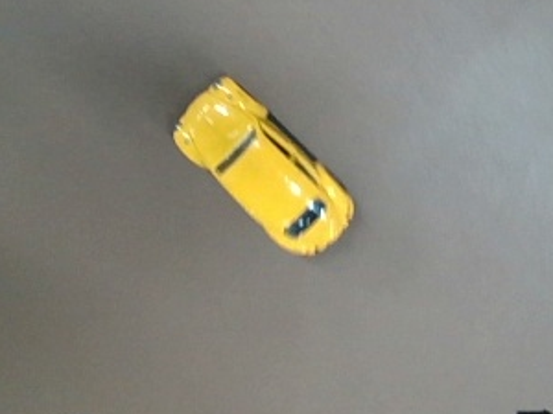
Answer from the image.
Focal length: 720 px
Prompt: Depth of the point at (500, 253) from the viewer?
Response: 383mm.

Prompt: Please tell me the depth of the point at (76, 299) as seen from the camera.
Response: 423mm.

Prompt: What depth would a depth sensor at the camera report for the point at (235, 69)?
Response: 389mm.

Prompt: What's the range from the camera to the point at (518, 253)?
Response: 381mm.

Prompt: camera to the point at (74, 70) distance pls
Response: 402mm.

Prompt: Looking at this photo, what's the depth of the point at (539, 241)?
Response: 379mm.

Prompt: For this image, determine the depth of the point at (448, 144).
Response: 378mm.

